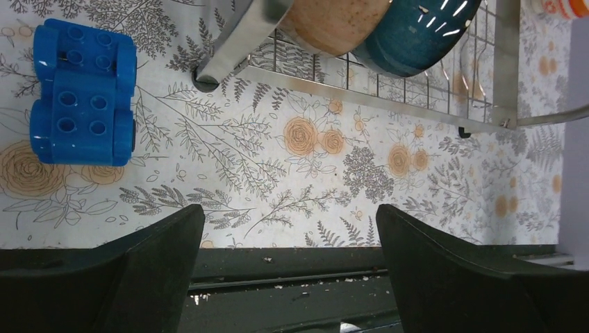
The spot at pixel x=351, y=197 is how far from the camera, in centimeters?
Depth: 34.0 cm.
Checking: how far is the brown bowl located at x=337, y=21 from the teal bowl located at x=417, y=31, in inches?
Roughly 2.7 in in a straight line.
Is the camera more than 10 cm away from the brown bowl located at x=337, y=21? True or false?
true
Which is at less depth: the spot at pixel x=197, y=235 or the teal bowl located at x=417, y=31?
The spot at pixel x=197, y=235 sits closer.
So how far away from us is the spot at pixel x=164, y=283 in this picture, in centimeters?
I'd estimate 10.3 cm.
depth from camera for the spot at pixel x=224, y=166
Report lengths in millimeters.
It's roughly 268 mm from the lens.
